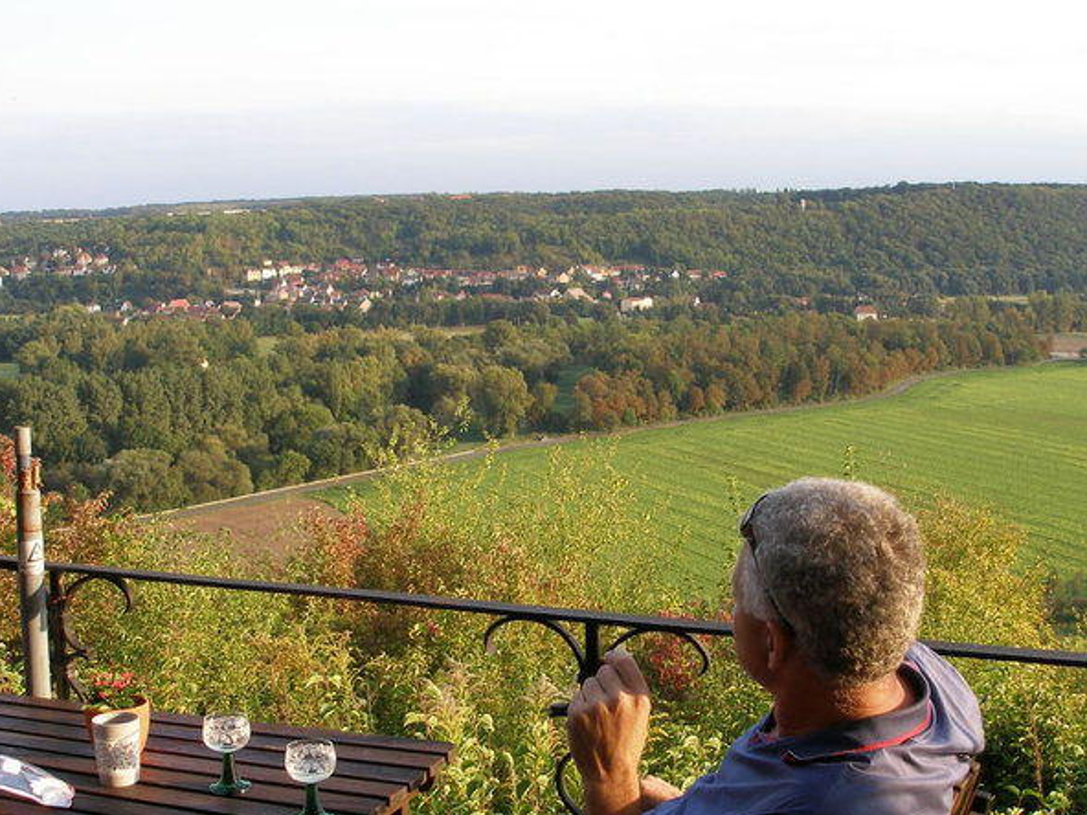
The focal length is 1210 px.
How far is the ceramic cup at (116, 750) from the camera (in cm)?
210.7
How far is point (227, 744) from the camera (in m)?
2.160
